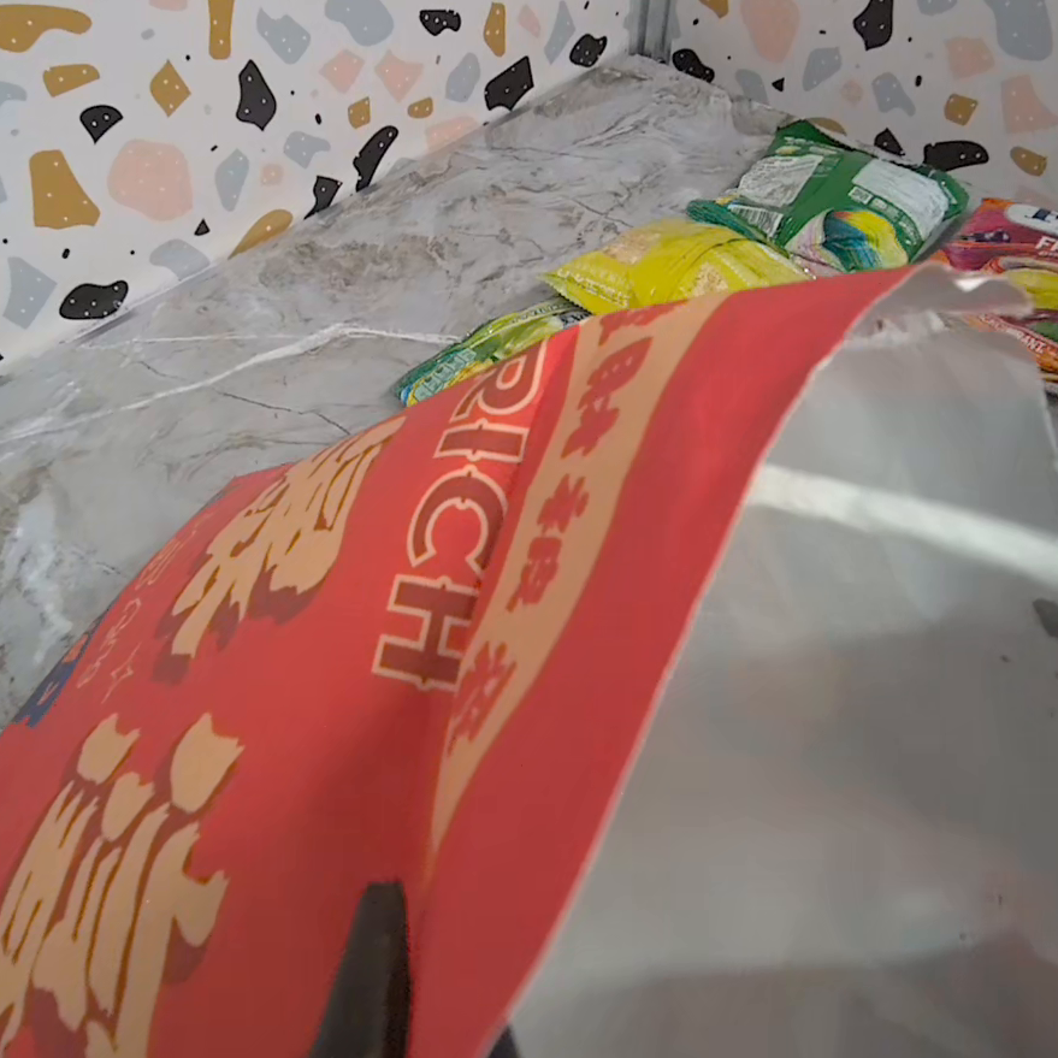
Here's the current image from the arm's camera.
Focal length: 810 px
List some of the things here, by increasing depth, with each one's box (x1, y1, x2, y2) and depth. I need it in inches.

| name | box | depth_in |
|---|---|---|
| yellow snack bag | [545, 218, 809, 313] | 18.0 |
| green snack bag | [394, 296, 590, 404] | 18.1 |
| green snack bag | [690, 120, 975, 273] | 19.6 |

